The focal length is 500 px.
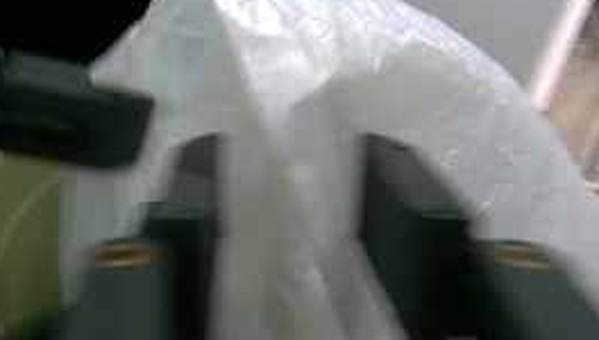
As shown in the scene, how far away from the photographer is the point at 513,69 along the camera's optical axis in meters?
1.743

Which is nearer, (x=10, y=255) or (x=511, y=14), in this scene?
(x=10, y=255)

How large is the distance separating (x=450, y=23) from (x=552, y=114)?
3.545 feet

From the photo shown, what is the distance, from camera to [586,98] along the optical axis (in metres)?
2.848

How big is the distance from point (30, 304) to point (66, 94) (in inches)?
5.02

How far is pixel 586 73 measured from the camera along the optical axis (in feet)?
10.617

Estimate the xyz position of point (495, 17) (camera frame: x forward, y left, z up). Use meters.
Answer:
(1.706, -0.654, 0.516)

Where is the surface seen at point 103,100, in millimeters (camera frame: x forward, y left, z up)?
(126, 52, 18)

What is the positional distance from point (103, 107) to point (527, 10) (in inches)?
70.43

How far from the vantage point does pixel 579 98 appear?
2.833 m

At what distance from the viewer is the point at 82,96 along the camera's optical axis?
0.124 metres

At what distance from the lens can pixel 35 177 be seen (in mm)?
213

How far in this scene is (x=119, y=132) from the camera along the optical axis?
131 millimetres

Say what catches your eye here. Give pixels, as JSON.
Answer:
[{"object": "bag", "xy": [314, 69]}]

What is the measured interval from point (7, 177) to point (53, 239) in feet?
0.150

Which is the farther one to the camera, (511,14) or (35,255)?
(511,14)

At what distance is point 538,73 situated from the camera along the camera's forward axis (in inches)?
70.70
